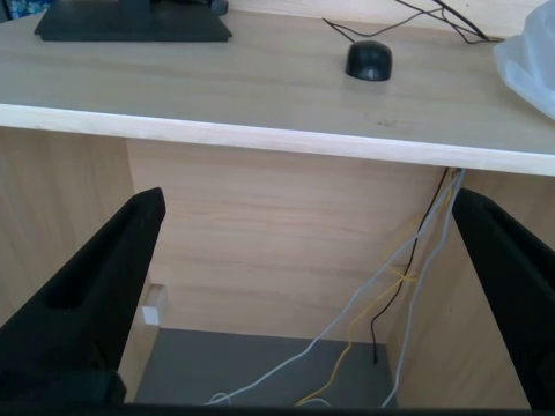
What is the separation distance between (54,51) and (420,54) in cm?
42.7

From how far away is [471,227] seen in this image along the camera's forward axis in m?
0.120

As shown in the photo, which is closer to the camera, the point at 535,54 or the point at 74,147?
the point at 535,54

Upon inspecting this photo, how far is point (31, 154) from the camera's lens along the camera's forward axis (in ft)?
1.557

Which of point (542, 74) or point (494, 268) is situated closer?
point (494, 268)

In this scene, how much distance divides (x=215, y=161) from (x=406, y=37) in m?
0.421

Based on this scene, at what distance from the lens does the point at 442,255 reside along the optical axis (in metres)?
0.818

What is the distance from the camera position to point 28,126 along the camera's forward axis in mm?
282

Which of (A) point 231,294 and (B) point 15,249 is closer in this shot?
(B) point 15,249

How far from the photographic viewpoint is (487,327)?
25.45 inches

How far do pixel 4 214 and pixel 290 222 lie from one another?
0.566 meters

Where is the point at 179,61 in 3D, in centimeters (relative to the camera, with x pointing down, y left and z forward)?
(-15.1, 10.2, 39.2)

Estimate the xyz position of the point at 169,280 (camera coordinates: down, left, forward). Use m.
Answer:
(0.199, 0.298, 1.026)

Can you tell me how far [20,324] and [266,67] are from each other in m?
0.363

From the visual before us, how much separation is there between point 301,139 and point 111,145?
522 mm

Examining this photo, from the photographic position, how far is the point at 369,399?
3.334 ft

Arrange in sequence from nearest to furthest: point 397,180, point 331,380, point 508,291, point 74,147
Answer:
point 508,291
point 74,147
point 397,180
point 331,380

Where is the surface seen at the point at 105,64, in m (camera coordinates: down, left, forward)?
(-0.142, 0.170, 0.373)

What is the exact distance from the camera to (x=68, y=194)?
564 millimetres

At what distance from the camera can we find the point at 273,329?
3.748ft

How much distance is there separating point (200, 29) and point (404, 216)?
0.598m

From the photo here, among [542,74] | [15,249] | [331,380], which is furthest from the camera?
[331,380]

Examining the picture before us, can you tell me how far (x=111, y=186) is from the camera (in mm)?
700
